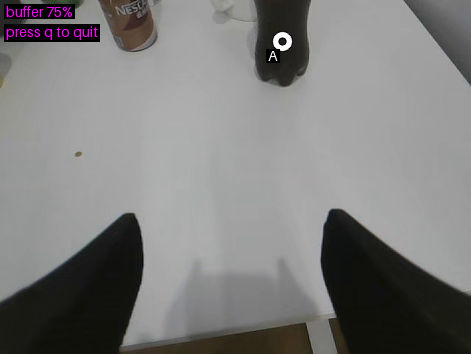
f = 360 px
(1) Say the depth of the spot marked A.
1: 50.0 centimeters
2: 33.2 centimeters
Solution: 2
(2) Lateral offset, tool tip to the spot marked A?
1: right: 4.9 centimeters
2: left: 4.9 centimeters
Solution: 1
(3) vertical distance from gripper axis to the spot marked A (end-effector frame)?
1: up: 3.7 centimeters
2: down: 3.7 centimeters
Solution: 1
